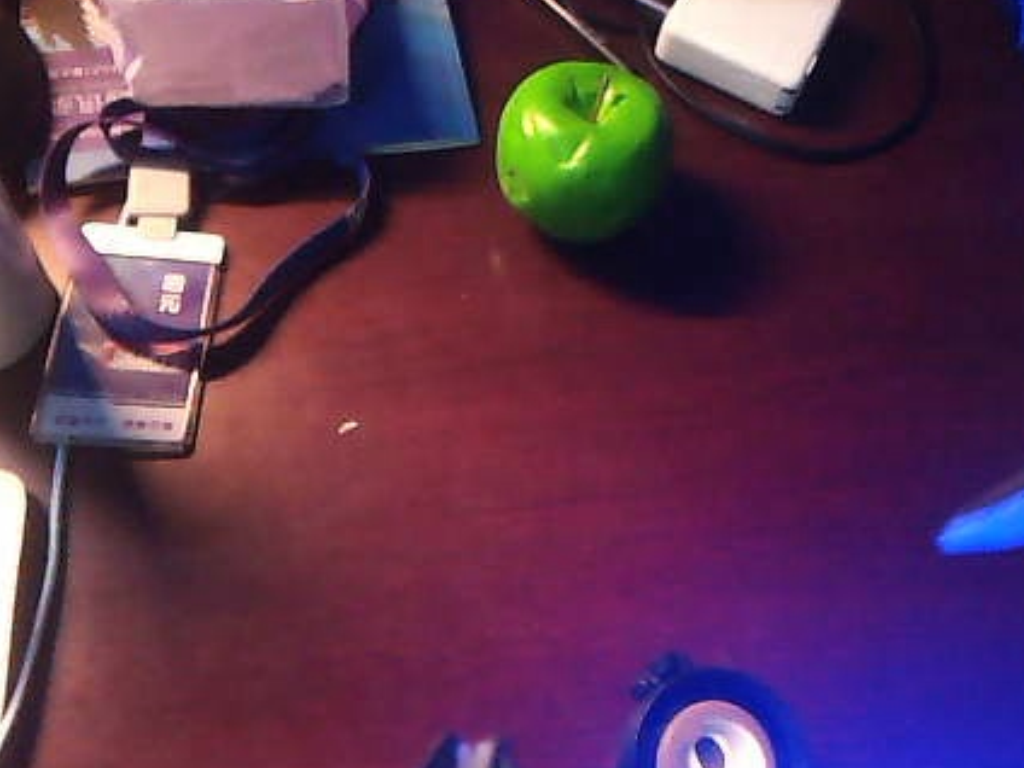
If the photo is revealed on screen with an upward wipe, which of the white charger or the green apple shows up first?
A) the green apple B) the white charger
A
Rejecting the object shown lower in the frame, which of the white charger or the green apple would be chosen?
A) the green apple B) the white charger
B
Which way does the green apple slide in the picture if it's pulled away from the white charger, left or right?
A) left B) right
A
Of the green apple or the white charger, which would a left-moving sweep hit last?
A) the white charger B) the green apple
B
